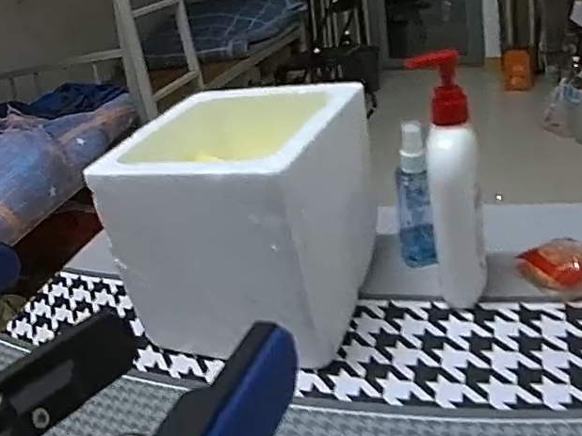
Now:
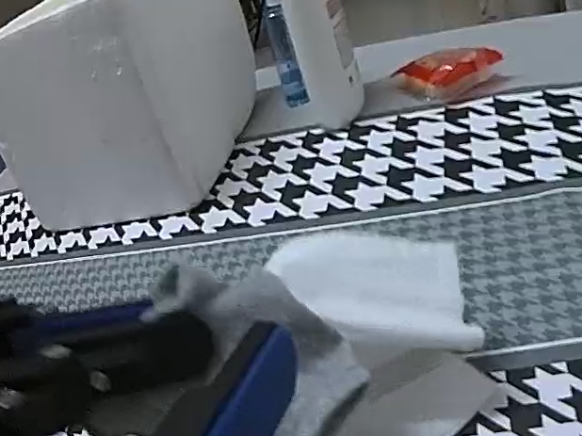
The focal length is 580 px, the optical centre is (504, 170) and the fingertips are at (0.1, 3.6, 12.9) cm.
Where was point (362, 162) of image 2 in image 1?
[491, 353]
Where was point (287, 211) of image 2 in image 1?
[423, 394]
